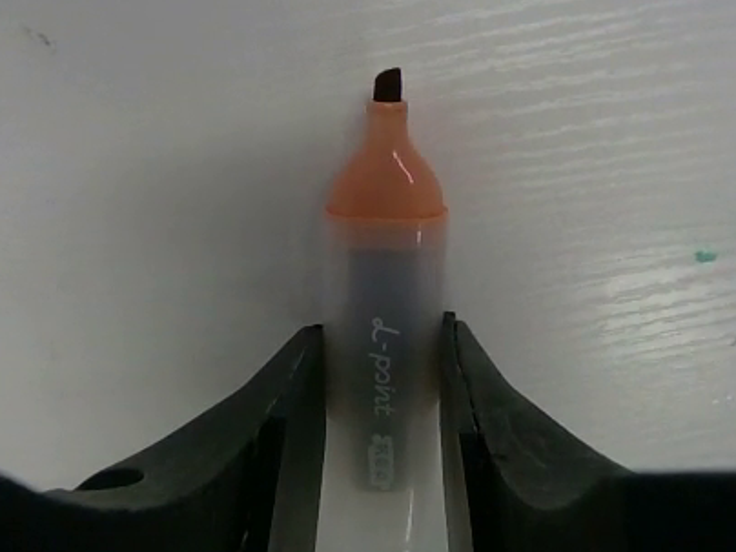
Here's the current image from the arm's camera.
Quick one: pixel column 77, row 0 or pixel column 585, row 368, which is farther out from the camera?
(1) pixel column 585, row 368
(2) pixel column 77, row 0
(1)
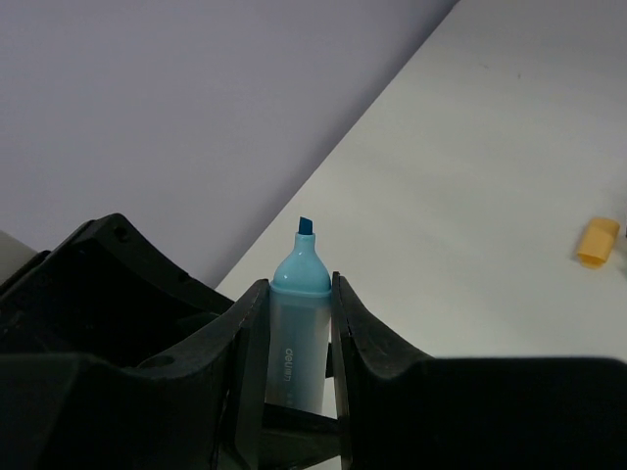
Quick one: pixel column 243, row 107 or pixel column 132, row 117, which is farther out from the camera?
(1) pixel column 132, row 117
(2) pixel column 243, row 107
(2)
